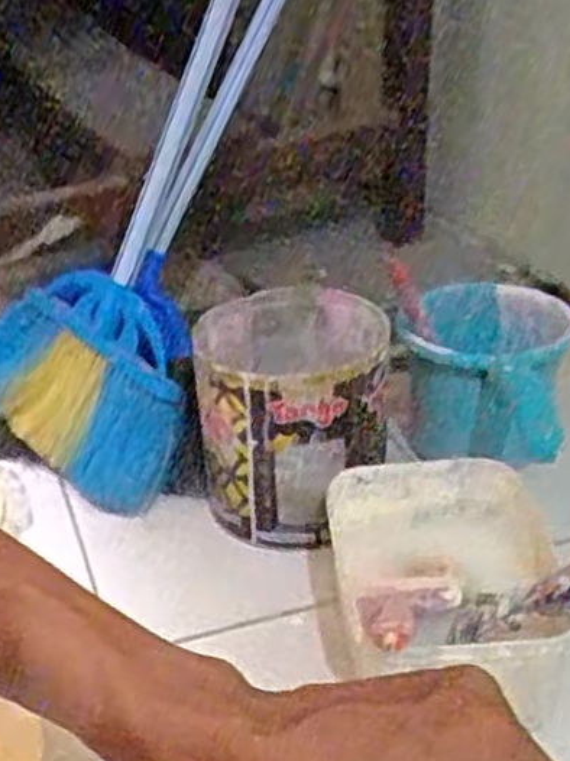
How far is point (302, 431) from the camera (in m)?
0.73
